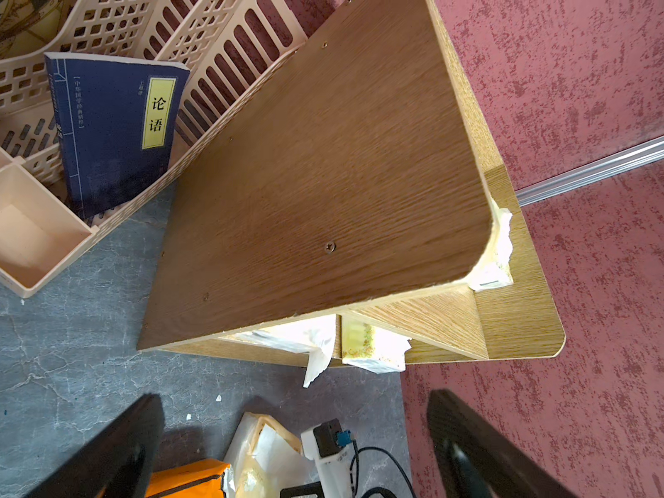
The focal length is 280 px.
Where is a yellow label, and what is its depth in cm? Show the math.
Pixel: (162, 85)
Edges: (151, 148), (163, 77)
Size in pixels = √((163 - 151)² + (148 - 77)²) = 72 px
Actual size ≈ 8.7 cm
Depth = focal length · actual size / size in pixels = 280 · 8.7 / 72 = 33.8 cm
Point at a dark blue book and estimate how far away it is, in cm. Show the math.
Pixel: (115, 96)
Edges: (59, 137), (175, 117)
Size in pixels = √((175 - 59)² + (137 - 117)²) = 118 px
Actual size ≈ 12.7 cm
Depth = focal length · actual size / size in pixels = 280 · 12.7 / 118 = 30.1 cm
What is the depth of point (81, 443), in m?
0.299
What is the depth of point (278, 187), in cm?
23.5
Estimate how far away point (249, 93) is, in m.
0.320
